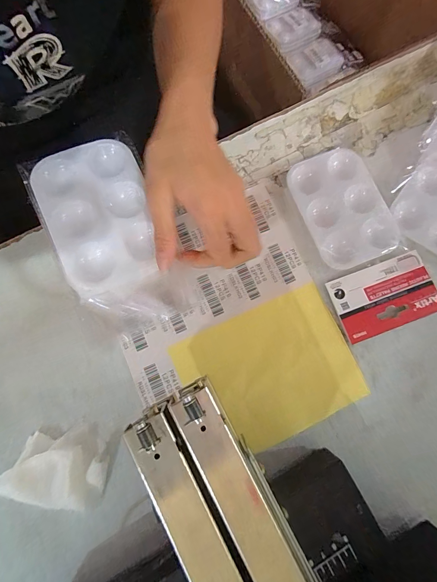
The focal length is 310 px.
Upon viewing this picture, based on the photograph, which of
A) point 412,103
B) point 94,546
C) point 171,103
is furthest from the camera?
point 412,103

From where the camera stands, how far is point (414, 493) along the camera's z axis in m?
0.285

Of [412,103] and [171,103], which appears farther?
[412,103]

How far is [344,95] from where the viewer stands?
354 mm

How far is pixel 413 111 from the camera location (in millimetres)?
350

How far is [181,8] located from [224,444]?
13.38 inches

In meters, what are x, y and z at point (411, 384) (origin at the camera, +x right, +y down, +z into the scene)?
(0.186, 0.089, 0.300)

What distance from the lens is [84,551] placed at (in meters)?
0.273

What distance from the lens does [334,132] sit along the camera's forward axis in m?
0.346

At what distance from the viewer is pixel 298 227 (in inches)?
12.56

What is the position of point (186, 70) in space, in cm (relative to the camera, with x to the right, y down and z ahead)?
(-2.5, -17.0, 23.0)

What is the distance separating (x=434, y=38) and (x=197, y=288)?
0.435m

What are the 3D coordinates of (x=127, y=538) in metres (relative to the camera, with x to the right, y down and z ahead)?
(-0.076, 0.207, 0.273)

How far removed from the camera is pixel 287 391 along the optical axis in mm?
295

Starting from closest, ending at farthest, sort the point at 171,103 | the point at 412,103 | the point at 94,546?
the point at 171,103, the point at 94,546, the point at 412,103

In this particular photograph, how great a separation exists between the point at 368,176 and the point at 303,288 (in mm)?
141

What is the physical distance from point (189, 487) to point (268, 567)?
6.1 centimetres

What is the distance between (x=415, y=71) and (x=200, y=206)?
14.46 inches

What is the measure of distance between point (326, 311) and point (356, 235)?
0.084 meters

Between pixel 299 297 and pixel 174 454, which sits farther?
pixel 299 297

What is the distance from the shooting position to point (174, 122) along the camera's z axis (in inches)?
8.82

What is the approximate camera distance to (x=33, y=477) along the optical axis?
26.5 cm

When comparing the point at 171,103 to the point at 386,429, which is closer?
the point at 171,103
